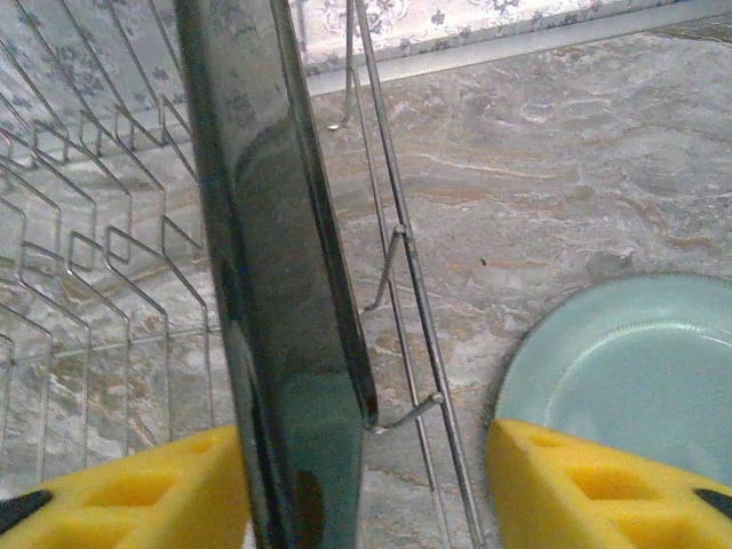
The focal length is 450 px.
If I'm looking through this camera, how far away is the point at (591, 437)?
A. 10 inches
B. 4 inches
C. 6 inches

A.

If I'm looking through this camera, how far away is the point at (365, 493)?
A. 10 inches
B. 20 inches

A.

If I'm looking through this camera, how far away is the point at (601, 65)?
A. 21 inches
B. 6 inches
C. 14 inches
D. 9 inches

C.

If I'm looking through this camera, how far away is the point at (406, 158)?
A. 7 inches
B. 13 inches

B.

